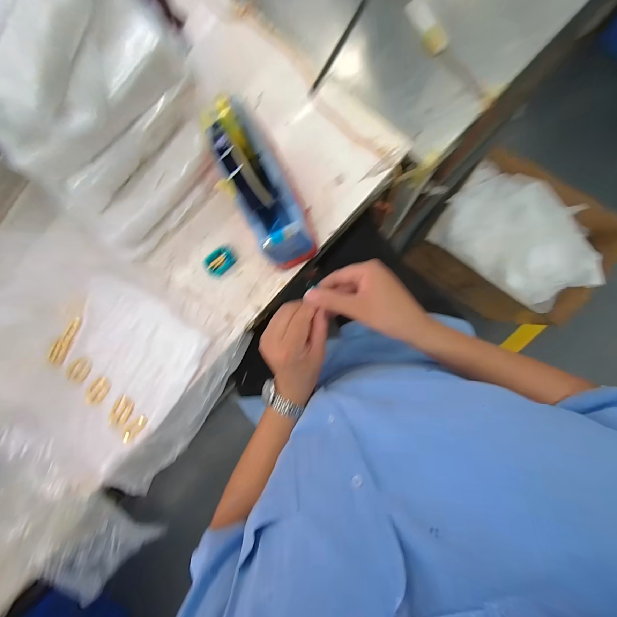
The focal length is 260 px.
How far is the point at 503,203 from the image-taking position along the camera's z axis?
699mm

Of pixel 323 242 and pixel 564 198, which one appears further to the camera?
pixel 564 198

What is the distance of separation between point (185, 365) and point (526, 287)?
84.4 cm

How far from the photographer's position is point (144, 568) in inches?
51.62

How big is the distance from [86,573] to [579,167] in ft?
6.138

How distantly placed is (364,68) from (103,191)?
1.306 ft

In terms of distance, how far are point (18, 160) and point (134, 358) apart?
290 mm

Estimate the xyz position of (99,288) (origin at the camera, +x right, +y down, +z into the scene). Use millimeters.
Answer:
(-355, -34, 448)

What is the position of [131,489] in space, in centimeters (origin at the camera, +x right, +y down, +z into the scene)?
(-29.6, 30.2, 44.2)

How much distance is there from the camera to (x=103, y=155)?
0.315 m

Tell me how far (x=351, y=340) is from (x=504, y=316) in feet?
2.209

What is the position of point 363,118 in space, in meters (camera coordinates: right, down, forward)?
(0.077, -0.267, 0.371)

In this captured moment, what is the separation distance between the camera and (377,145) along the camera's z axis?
373mm

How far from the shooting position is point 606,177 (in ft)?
3.283

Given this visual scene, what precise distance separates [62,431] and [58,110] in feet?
1.510

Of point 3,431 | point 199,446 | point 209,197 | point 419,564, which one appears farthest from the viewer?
point 199,446

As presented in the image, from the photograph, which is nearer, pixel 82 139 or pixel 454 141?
pixel 82 139

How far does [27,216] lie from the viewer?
1.521ft

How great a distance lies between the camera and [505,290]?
27.40 inches

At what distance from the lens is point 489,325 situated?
3.440ft

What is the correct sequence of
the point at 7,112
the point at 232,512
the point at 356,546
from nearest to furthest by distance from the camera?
the point at 356,546 → the point at 7,112 → the point at 232,512

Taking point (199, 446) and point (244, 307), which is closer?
point (244, 307)

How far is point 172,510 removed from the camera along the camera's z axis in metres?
1.510
